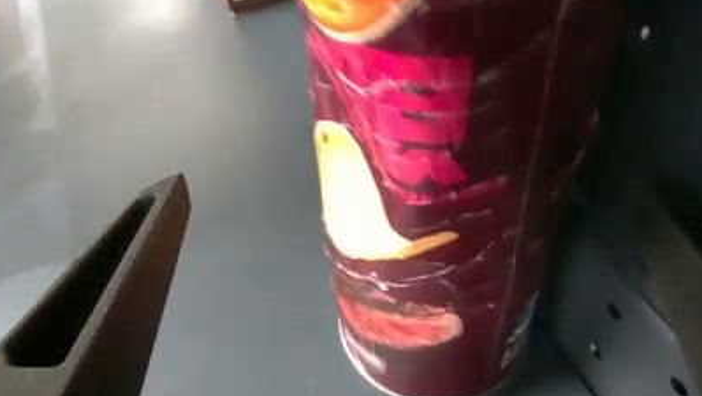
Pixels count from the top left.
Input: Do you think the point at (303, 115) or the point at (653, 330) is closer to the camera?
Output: the point at (653, 330)
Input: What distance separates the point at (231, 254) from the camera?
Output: 0.236 m
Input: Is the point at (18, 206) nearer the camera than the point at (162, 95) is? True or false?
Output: true
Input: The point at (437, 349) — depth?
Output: 0.152 m
